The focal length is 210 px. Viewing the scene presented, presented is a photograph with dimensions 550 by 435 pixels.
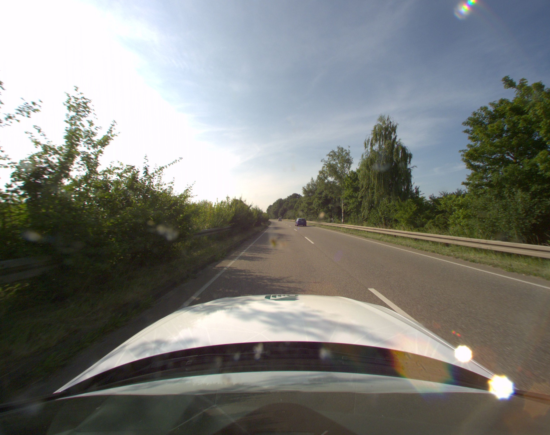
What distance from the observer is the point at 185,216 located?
706 cm

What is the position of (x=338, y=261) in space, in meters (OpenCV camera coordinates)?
(2.04, 1.52, 7.04)

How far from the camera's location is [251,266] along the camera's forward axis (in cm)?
657

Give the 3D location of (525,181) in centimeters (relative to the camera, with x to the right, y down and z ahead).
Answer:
(1059, -146, 885)

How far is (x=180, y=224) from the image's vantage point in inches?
240

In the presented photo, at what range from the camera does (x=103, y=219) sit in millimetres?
3475

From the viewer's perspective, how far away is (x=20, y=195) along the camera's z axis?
306 cm

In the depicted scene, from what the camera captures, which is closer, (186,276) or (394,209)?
(186,276)

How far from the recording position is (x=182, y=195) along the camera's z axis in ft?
23.1

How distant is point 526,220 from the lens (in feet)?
27.3

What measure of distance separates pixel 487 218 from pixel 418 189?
15.4 metres

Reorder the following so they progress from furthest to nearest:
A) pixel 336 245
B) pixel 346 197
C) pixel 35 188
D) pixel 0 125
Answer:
1. pixel 346 197
2. pixel 336 245
3. pixel 35 188
4. pixel 0 125

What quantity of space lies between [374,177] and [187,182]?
19.8 m

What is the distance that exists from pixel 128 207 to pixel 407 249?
1040cm

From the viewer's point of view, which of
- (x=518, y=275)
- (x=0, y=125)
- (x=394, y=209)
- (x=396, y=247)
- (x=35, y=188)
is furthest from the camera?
(x=394, y=209)

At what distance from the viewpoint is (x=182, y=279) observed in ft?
16.3

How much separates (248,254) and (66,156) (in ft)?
20.5

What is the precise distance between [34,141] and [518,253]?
11.4 metres

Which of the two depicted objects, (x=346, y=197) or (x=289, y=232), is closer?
(x=289, y=232)

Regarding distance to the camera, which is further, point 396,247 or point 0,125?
point 396,247

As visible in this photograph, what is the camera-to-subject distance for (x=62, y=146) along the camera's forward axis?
375 cm

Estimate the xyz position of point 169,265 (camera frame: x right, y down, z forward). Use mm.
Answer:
(-3000, 1332, 5623)

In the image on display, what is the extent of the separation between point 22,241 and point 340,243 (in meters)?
11.3
